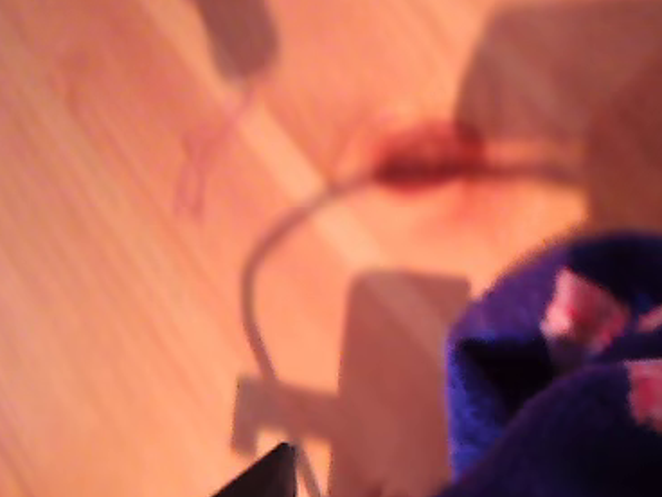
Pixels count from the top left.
(1) Need depth of pixel (137,42) from the camera. (Unit: mm)
Solution: 235
(2) Need depth of pixel (51,465) from the camera. (Unit: mm)
Solution: 240
(3) Need depth of pixel (333,375) from the camera. (Unit: mm)
Solution: 189
(4) Need depth of pixel (527,87) from the camera. (Unit: mm)
Solution: 169
(5) Need depth of pixel (180,182) from the camera. (Unit: mm)
Solution: 221
(6) Need depth of pixel (477,229) from the camera. (Unit: mm)
Solution: 172
